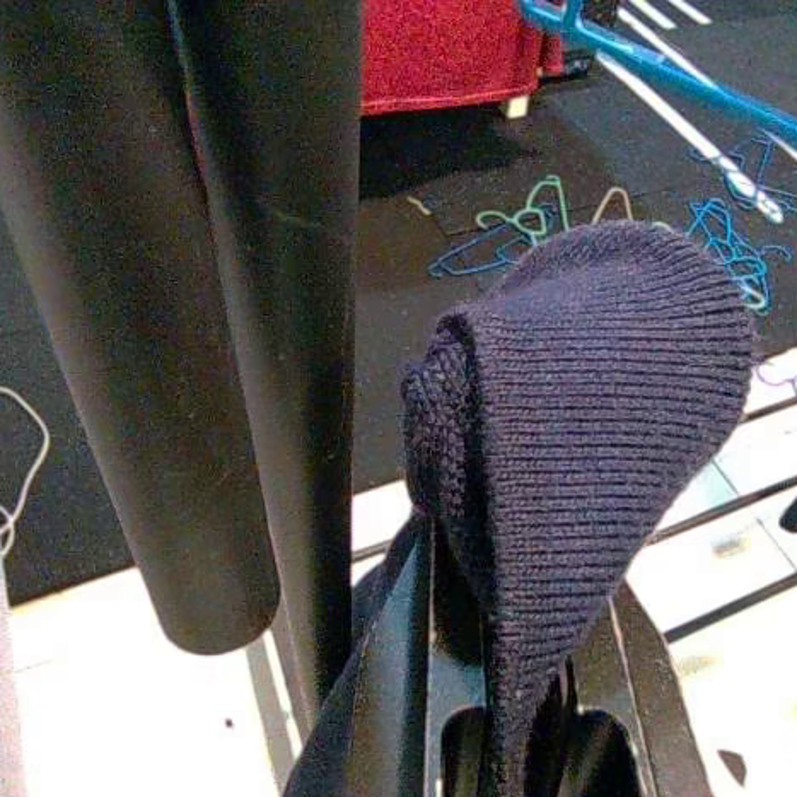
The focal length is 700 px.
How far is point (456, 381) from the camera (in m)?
0.07
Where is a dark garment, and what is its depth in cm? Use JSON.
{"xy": [570, 396], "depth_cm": 6.9}
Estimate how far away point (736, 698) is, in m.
0.86
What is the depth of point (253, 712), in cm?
79.6
